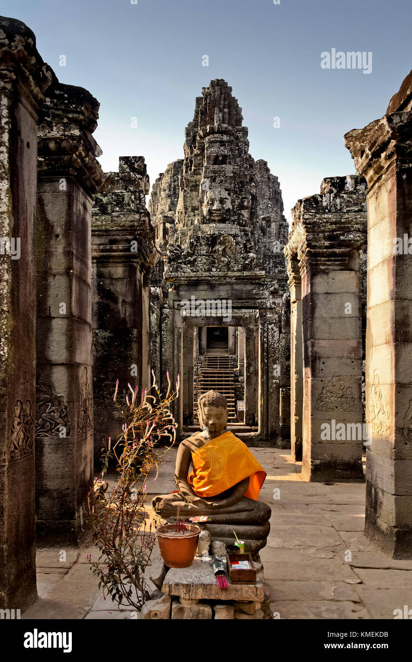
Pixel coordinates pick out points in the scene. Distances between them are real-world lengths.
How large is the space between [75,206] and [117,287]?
10.0 ft

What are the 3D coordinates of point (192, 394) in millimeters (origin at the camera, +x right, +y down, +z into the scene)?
(-322, 1563, 12094)

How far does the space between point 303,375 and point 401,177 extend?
4.82 m

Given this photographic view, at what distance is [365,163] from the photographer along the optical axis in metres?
4.96

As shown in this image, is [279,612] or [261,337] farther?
[261,337]

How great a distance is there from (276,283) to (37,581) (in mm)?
8703

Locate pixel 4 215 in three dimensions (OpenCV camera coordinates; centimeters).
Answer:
(-125, -71, 304)

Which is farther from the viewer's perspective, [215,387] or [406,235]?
[215,387]

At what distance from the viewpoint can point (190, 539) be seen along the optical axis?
2984 mm

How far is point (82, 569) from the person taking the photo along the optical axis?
4.02m

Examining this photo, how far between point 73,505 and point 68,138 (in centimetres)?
339

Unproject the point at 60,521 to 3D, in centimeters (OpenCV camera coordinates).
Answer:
(-133, 175, 450)

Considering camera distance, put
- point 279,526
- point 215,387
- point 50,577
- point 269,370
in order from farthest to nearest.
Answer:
point 215,387
point 269,370
point 279,526
point 50,577

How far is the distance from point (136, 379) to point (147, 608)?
5.04 meters

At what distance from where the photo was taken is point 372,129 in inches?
184

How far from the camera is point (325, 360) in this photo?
7535 mm

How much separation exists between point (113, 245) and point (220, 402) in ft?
15.4

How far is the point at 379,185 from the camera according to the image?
15.9 ft

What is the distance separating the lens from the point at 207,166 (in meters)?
20.6

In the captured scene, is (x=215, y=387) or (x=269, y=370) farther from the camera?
(x=215, y=387)

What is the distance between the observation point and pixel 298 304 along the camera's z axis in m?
9.05

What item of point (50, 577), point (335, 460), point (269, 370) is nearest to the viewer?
point (50, 577)
